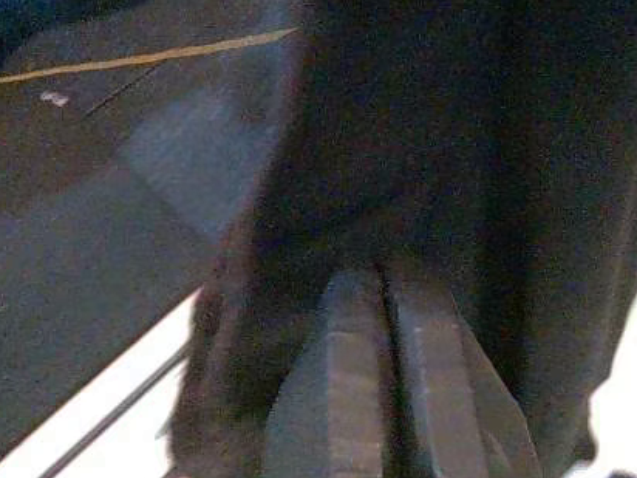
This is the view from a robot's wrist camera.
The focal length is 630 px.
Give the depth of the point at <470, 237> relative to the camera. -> Looks like 4.5 inches.
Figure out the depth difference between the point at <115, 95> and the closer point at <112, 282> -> 8.1 inches farther.
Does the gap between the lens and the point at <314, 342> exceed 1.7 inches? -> yep
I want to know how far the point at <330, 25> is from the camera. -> The camera is 3.2 inches from the point at <330, 25>.
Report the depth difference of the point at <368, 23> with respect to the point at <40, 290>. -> About -34.7 inches.
